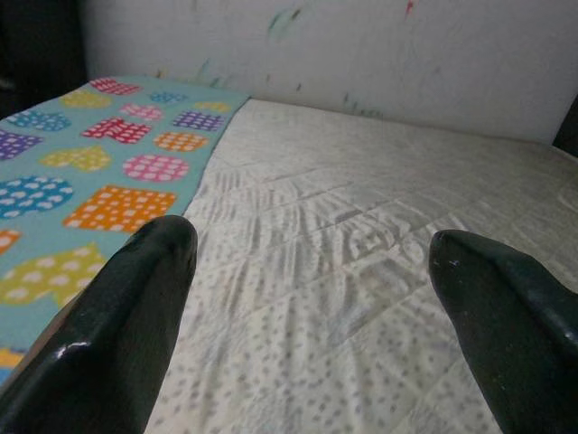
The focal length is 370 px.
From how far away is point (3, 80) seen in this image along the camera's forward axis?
3.358 feet

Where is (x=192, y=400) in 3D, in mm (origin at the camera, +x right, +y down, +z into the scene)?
(-92, 167, 335)

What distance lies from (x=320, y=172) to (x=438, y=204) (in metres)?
0.27

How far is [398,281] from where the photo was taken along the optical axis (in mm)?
536

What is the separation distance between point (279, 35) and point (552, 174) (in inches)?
39.14

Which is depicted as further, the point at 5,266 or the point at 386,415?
the point at 5,266

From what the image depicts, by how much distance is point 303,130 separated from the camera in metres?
1.10

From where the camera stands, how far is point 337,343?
41.9 centimetres

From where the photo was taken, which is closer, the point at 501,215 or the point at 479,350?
the point at 479,350

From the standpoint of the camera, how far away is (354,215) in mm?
691

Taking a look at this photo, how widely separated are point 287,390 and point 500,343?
0.32 m

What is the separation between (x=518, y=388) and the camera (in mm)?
67

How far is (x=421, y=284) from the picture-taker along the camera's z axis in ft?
1.76

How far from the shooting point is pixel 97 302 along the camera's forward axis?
0.06m

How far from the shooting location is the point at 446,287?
9.4cm

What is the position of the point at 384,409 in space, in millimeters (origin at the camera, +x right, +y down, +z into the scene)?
(88, 185, 356)

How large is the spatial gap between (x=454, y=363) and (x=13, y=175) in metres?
0.74

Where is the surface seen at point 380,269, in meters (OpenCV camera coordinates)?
(0.131, 0.078, 0.554)

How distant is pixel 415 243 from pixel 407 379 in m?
0.29

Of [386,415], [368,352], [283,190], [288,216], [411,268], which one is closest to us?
[386,415]

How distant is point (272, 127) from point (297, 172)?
308 mm

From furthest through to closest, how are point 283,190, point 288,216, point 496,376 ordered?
point 283,190
point 288,216
point 496,376

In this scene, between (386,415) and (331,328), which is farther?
(331,328)
